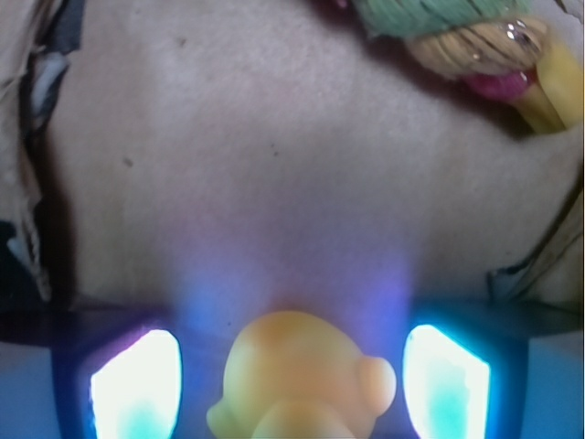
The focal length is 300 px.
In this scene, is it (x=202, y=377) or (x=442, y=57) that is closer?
(x=442, y=57)

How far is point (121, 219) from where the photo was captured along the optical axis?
61mm

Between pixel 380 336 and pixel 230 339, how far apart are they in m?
0.033

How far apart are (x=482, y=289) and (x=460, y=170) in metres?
0.025

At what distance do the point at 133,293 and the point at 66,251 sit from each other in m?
0.017

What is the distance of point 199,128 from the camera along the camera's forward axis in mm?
57

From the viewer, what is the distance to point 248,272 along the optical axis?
0.207 feet

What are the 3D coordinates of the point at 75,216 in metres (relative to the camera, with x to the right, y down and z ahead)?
(-0.043, -0.002, 0.062)

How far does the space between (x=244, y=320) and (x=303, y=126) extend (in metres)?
0.042

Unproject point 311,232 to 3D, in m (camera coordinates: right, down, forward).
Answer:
(0.007, 0.002, 0.061)

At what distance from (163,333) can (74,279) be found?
24 millimetres

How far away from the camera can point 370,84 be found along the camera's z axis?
53mm

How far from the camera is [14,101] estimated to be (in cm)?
5.0

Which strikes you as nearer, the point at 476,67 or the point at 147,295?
the point at 476,67

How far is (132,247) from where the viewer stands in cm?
6.3

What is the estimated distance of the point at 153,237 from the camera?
0.062 m

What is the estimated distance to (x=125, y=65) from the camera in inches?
2.13

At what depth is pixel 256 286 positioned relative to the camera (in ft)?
0.209

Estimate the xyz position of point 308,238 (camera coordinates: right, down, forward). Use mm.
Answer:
(6, 3, 61)

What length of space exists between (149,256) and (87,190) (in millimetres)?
18
